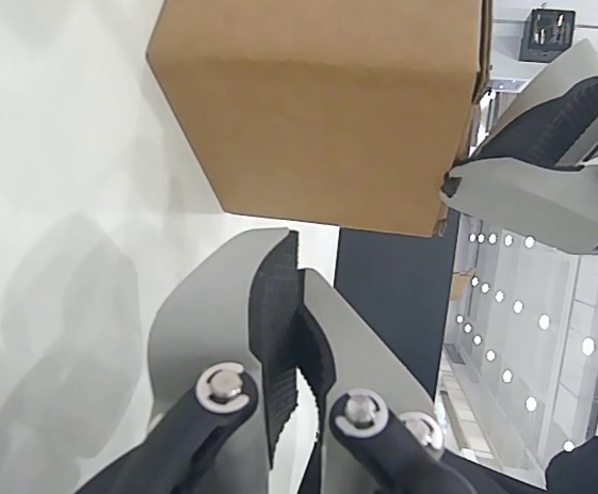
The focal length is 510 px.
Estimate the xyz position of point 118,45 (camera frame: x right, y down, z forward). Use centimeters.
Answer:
(-4.1, -4.6, 11.7)

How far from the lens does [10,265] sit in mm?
87

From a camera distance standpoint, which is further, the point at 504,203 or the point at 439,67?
the point at 504,203

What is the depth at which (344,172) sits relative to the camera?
15.7 cm

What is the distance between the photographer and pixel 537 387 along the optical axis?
5.702m

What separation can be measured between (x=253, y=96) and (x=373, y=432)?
0.093 meters

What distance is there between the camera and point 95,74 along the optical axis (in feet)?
0.356

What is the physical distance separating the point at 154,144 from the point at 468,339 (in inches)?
262.34

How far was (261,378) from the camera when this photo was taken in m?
0.086

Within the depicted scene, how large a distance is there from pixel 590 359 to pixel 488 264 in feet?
5.402

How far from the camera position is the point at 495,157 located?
15.3 centimetres

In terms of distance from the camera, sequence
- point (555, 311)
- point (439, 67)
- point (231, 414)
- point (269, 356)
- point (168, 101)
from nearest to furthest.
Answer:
point (231, 414) < point (269, 356) < point (439, 67) < point (168, 101) < point (555, 311)

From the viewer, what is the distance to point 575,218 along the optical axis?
5.63 inches

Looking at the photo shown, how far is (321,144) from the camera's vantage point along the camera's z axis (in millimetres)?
148

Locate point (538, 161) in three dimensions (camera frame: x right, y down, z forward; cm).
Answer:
(7.2, -2.5, 15.4)

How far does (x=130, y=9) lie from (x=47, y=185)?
5.2 centimetres

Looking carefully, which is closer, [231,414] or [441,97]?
[231,414]

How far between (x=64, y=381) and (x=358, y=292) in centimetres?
108.6

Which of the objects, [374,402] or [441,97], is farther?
[441,97]

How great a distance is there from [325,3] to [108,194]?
0.072 metres

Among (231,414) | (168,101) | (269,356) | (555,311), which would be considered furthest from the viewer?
(555,311)

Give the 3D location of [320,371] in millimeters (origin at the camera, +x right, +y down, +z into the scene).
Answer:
(4, 25, 100)

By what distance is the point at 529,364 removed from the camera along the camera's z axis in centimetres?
587.5
